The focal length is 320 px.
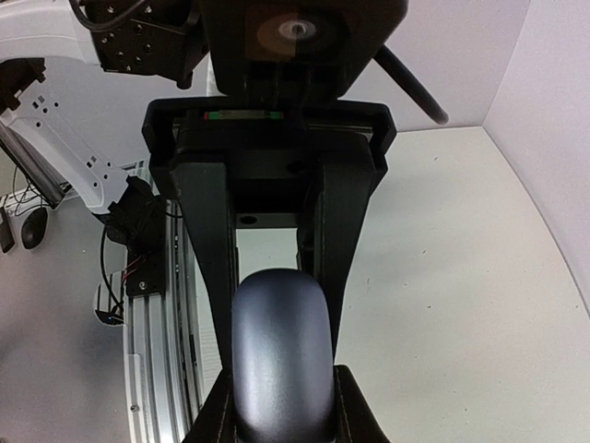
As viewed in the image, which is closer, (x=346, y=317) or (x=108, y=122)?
(x=346, y=317)

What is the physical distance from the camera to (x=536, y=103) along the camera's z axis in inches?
19.54

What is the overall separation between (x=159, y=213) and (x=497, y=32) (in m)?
0.74

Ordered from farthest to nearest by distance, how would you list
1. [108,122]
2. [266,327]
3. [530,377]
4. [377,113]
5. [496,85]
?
[496,85] → [108,122] → [530,377] → [377,113] → [266,327]

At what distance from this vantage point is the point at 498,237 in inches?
20.27

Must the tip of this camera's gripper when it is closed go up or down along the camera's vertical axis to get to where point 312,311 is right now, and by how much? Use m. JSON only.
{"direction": "up", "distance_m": 0.028}

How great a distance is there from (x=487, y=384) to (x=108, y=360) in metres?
0.60

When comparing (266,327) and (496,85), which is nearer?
(266,327)

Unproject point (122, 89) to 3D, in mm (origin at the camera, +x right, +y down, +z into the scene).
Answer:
(-292, -234, 472)

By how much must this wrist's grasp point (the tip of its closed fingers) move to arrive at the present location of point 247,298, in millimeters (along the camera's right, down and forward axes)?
(-10, -32, -10)

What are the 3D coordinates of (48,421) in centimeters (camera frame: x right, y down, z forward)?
(-40.4, 33.5, 35.2)

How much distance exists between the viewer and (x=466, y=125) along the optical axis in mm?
687

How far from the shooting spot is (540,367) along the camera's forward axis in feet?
1.23

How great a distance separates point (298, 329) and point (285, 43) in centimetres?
6.8

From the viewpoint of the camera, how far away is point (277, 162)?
0.11 metres

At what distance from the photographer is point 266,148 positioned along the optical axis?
0.10m

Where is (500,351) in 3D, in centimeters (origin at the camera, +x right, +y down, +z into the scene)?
(34.0, 20.7, 40.3)

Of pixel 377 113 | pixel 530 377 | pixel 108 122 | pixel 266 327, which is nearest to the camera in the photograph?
pixel 266 327

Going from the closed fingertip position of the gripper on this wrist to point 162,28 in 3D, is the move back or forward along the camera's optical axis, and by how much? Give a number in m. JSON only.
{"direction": "forward", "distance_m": 0.044}

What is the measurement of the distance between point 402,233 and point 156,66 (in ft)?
1.56

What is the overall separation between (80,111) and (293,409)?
62.5 cm

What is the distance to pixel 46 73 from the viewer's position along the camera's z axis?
0.40 metres

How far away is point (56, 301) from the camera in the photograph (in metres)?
0.47

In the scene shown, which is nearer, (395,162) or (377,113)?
(377,113)

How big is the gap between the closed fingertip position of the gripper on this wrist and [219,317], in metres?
0.04

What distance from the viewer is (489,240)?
0.51 m

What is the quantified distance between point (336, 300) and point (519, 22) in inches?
28.33
